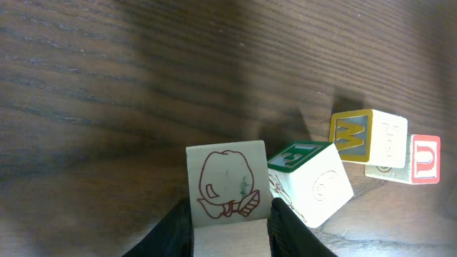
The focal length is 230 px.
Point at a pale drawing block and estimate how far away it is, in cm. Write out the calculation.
Location: (368, 131)
Edge pixels: (365, 164), (371, 109)
Size in pixels = √((371 - 365)² + (164 - 109)²) = 55 px
Physical size ≈ 3.0 cm
Depth = focal length × physical size / size in pixels = 230 × 3.0 / 55 = 12.5 cm
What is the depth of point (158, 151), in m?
0.11
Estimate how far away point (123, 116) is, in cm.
10.3
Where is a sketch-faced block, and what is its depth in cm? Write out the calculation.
Location: (310, 183)
Edge pixels: (288, 146), (332, 214)
Size in pixels = √((332 - 288)² + (214 - 146)²) = 81 px
Physical size ≈ 4.0 cm
Depth = focal length × physical size / size in pixels = 230 × 4.0 / 81 = 11.4 cm
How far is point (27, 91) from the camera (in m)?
0.09
